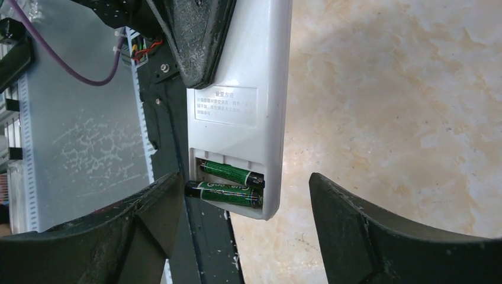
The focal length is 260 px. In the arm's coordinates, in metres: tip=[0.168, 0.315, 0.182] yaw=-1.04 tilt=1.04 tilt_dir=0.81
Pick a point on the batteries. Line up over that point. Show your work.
Batteries: at (232, 173)
Going straight down, the gripper lands at: (244, 178)
Gap right in the picture: about 0.003 m
Gap up in the picture: about 0.003 m
Picture right, in the arm's axes = (cos(yaw), sin(yaw)) = (cos(-1.04), sin(-1.04)) = (0.506, -0.862)
Picture up, in the arm's axes = (-sin(yaw), cos(yaw)) = (0.862, 0.506)
Move = gap right * picture right + gap up * picture up = 0.003 * (0.506, -0.862) + 0.003 * (0.862, 0.506) = (0.004, -0.001) m
New position = tip + move = (0.168, 0.315) + (0.004, -0.001) = (0.172, 0.314) m
Distance to move = sqrt(0.004^2 + (-0.001)^2) = 0.004 m
Lined up already (within 0.02 m)? 0.004 < 0.02, so yes
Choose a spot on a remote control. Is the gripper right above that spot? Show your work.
Remote control: at (248, 65)
Going straight down, the gripper lands at: (244, 178)
Gap right in the picture: about 0.021 m
Gap up in the picture: about 0.049 m
Picture right, in the arm's axes = (cos(yaw), sin(yaw)) = (cos(-1.04), sin(-1.04)) = (0.506, -0.862)
Picture up, in the arm's axes = (-sin(yaw), cos(yaw)) = (0.862, 0.506)
Move = gap right * picture right + gap up * picture up = 0.021 * (0.506, -0.862) + 0.049 * (0.862, 0.506) = (0.053, 0.007) m
New position = tip + move = (0.168, 0.315) + (0.053, 0.007) = (0.221, 0.322) m
Distance to move = sqrt(0.053^2 + 0.007^2) = 0.053 m
Lined up (within 0.02 m)? 0.053 >= 0.02, so no
